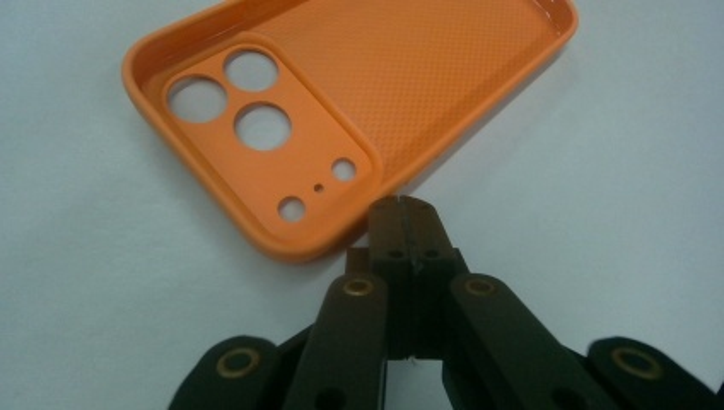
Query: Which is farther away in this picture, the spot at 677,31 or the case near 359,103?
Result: The spot at 677,31
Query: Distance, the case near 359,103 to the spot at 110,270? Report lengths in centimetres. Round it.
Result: 9 centimetres
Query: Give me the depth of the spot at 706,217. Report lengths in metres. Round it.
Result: 0.15 metres
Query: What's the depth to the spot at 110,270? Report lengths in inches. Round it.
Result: 4 inches
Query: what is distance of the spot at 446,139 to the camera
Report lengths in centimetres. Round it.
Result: 12 centimetres
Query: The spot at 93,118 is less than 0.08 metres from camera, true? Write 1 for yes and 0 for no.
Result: 0
